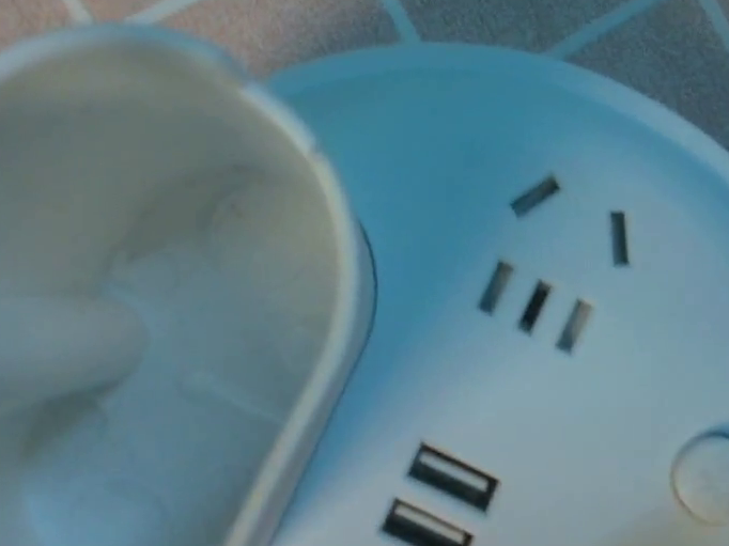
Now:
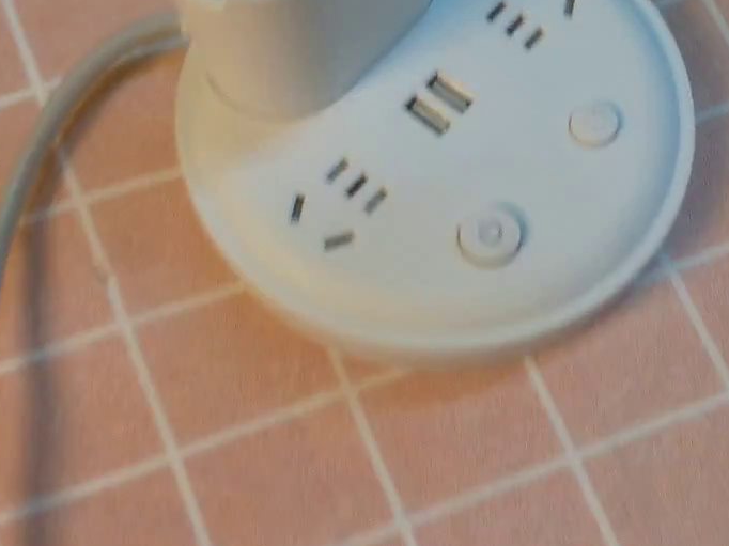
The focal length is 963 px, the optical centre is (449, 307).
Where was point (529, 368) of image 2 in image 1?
out of view
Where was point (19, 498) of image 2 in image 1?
out of view
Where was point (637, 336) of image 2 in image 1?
out of view
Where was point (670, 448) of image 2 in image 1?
out of view
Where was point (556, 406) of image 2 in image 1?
out of view
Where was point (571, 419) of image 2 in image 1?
out of view
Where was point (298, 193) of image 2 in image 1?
out of view
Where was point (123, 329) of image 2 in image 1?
out of view
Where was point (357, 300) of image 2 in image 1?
out of view
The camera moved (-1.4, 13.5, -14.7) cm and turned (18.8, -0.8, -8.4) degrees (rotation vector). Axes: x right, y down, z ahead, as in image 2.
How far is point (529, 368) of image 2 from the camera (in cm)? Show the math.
Match in image 1: out of view, so can't triangulate
Depth by eye ≈ 25.4 cm
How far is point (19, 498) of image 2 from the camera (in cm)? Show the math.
Match in image 1: out of view, so can't triangulate
Depth by eye ≈ 23.7 cm
